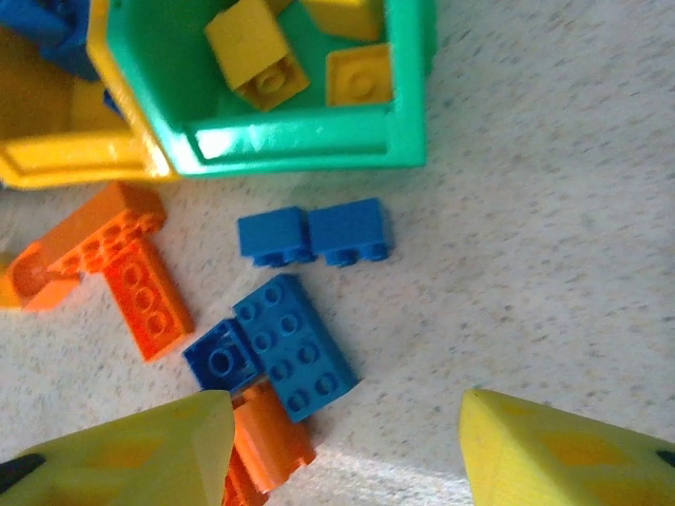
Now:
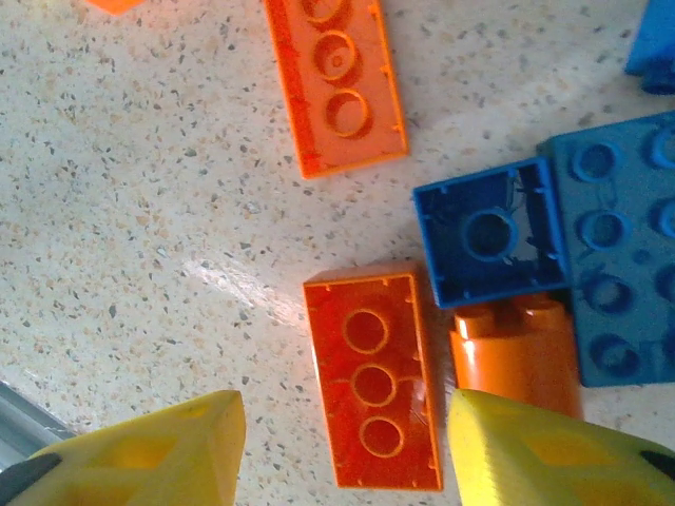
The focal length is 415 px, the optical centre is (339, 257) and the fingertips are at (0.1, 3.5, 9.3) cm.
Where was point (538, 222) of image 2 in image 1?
[236, 350]
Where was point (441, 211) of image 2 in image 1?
[198, 358]
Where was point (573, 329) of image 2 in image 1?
[276, 394]
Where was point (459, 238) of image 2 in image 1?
[208, 369]
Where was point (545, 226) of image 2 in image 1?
[238, 349]
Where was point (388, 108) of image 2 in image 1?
[173, 314]
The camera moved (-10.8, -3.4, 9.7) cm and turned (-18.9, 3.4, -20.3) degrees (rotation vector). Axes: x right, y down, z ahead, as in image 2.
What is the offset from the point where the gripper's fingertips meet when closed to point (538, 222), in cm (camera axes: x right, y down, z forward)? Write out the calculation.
Match in image 1: (236, 350)
Lens distortion: small
Without the rotation = (236, 350) rotated by (18.9, -3.4, 20.3) degrees = (208, 168)
Parallax in x = 208 - 538 = -330 px
Pixels from centre = 208 - 339 = -131 px
Depth = (focal length * move right - pixels from centre * move ahead) / parallax = (415 * (-10.8) - (-131) * 9.7) / (-330) = (-4482 - (-1270.7)) / (-330) = -3211.3 / (-330) = 9.7 cm
Right of the camera = (x - centre x) * depth / focal length = (538 - 339) * 9.7 / 415 = 4.7 cm
Down from the camera = (y - centre y) * depth / focal length = (222 - 257) * 9.7 / 415 = -0.8 cm
Offset = (right, down, depth) - fingertips = (4.7, -0.8, 9.7) - (0.1, 3.5, 9.3) = (4.6, -4.3, 0.4) cm
If I closed now, would that point be between the fingertips? no
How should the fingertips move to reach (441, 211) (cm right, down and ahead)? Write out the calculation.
Match in image 1: (198, 358)
Lens distortion: small
Without the rotation = (198, 358) rotated by (18.9, -3.4, 20.3) degrees = (168, 162)
Parallax in x = 168 - 441 = -273 px
Pixels from centre = 168 - 339 = -171 px
Depth = (focal length * move right - pixels from centre * move ahead) / parallax = (415 * (-10.8) - (-171) * 9.7) / (-273) = (-4482 - (-1658.7)) / (-273) = -2823.3 / (-273) = 10.3 cm
Right of the camera = (x - centre x) * depth / focal length = (441 - 339) * 10.3 / 415 = 2.5 cm
Down from the camera = (y - centre y) * depth / focal length = (211 - 257) * 10.3 / 415 = -1.1 cm
Offset = (right, down, depth) - fingertips = (2.5, -1.1, 10.3) - (0.1, 3.5, 9.3) = (2.4, -4.6, 1.0) cm
If I closed now, would that point be between the fingertips? no
